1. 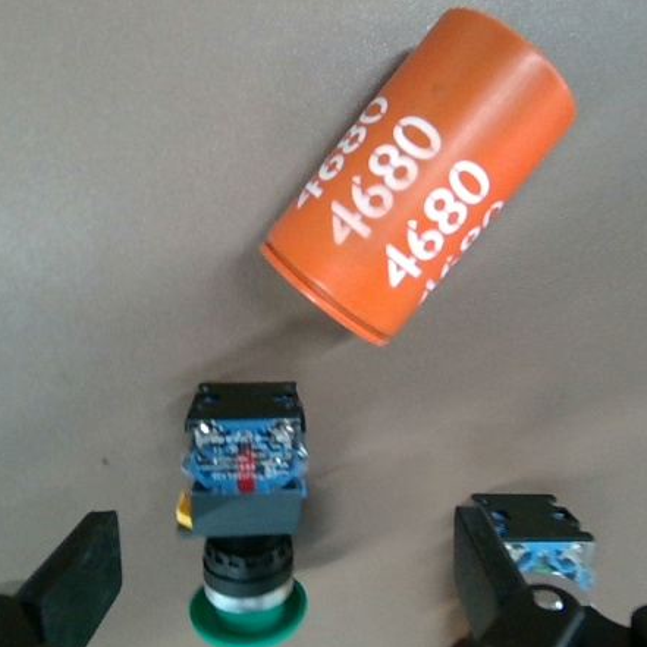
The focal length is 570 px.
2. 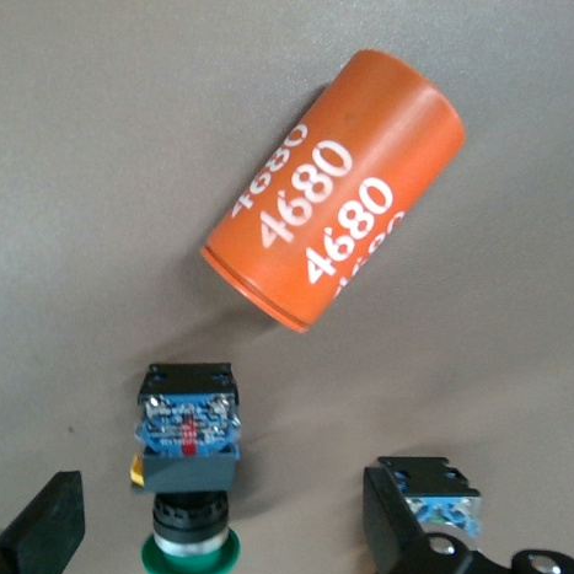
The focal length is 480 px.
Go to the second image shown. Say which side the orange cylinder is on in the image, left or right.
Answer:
right
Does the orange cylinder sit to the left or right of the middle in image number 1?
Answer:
right
